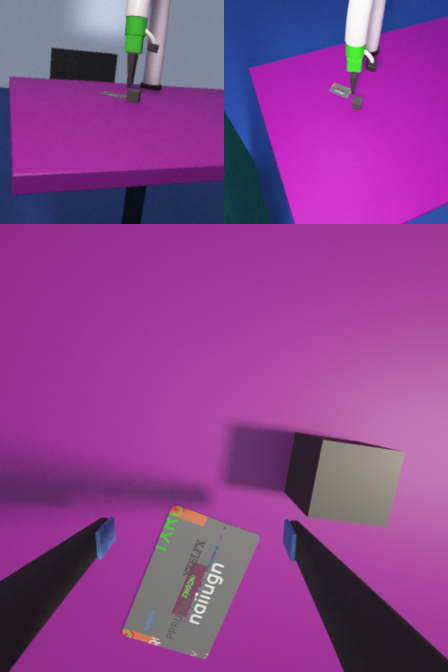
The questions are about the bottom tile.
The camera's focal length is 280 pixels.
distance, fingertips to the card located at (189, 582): 5.8 cm.
